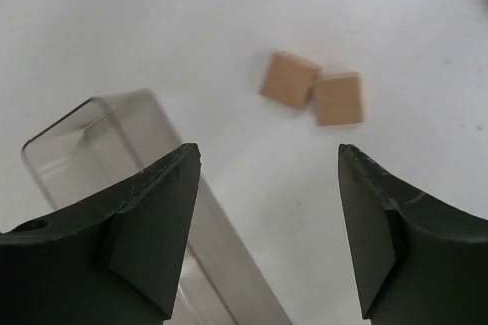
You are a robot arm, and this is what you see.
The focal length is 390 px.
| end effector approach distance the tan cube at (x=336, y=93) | 8.0 centimetres. |
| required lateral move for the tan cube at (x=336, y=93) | Right. |
